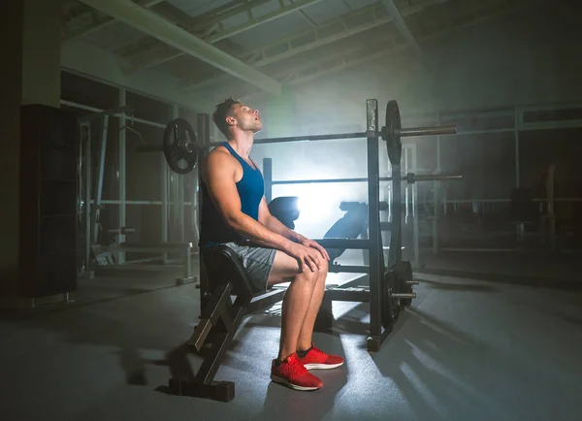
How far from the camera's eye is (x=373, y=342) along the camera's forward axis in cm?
215

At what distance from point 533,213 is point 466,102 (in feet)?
7.49

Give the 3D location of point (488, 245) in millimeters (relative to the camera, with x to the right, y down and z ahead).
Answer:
(3220, 578, 7953)

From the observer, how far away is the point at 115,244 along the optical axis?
4.96m

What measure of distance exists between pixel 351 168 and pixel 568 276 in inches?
189

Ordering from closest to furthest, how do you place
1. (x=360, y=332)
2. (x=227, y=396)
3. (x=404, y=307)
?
(x=227, y=396), (x=360, y=332), (x=404, y=307)

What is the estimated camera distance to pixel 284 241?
1.73 m

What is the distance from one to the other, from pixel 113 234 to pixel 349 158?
15.3 feet

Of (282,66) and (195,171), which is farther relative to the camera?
(282,66)

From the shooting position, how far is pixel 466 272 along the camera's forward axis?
196 inches

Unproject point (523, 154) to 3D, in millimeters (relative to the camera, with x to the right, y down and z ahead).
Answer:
(3916, -940, 8219)

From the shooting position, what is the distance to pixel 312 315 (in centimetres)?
187

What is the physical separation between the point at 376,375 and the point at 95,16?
15.8 ft

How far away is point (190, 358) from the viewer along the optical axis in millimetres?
2098

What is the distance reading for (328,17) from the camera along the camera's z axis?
6.65 meters

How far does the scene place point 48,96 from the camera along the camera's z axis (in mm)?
3473

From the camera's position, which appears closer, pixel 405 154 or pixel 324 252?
pixel 324 252

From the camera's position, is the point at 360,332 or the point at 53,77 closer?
the point at 360,332

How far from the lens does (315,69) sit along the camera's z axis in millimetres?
8359

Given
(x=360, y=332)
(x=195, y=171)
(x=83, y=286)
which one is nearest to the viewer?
(x=360, y=332)

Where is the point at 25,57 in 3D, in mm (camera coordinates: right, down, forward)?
(-1795, -1034, 3299)

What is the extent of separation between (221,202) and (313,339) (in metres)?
1.02

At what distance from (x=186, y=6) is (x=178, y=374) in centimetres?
475
